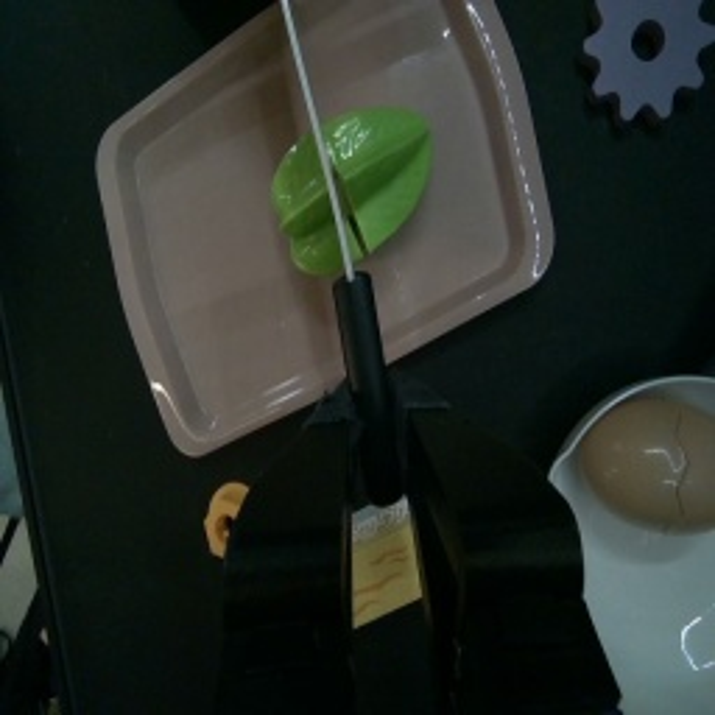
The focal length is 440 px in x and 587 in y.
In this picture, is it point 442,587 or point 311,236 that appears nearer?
point 442,587

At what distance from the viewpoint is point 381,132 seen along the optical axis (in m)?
0.188

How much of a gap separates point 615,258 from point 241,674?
8.13 inches

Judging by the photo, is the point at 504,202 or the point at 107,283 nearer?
the point at 504,202

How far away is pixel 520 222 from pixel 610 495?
0.099 m

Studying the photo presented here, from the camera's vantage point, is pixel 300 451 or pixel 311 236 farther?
pixel 311 236

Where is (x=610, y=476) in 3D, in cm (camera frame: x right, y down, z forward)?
(10.4, 3.8, 18.1)

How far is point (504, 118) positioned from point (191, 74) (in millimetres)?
162

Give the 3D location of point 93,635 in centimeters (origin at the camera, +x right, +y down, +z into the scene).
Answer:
(-16.3, 12.8, 26.6)

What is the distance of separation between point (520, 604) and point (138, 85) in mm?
279

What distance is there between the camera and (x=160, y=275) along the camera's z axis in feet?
0.817

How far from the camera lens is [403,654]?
230 mm

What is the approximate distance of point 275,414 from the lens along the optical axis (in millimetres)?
233

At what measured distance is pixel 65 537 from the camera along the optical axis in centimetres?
26.8

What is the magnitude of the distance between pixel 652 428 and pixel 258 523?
16.6 centimetres

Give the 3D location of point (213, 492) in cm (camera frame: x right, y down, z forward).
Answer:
(-8.3, 5.8, 24.9)

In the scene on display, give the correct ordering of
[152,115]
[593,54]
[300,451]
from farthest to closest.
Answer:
[152,115] > [593,54] > [300,451]

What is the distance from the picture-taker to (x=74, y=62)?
25.9 centimetres

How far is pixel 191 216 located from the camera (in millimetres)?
244

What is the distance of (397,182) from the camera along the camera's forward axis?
19.5 centimetres

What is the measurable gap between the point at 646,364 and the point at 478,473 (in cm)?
16.0

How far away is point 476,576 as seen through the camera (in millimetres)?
72

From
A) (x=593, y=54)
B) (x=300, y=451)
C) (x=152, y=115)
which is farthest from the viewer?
(x=152, y=115)
